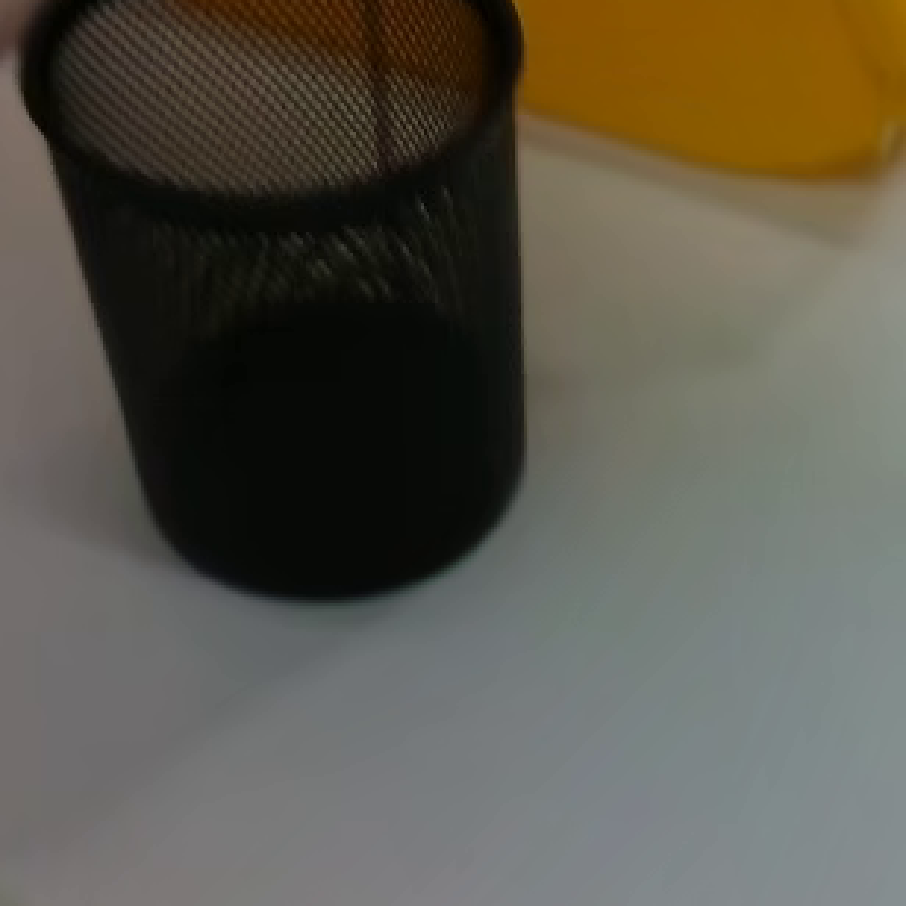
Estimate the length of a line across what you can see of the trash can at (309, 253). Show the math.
Physical size ≈ 7.4 cm
Edges: (82, 256), (517, 252)
Size in pixels = √((517 − 82)² + (256 − 252)²) = 435 px
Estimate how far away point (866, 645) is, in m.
0.357
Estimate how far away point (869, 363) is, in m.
0.408
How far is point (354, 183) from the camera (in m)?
0.281
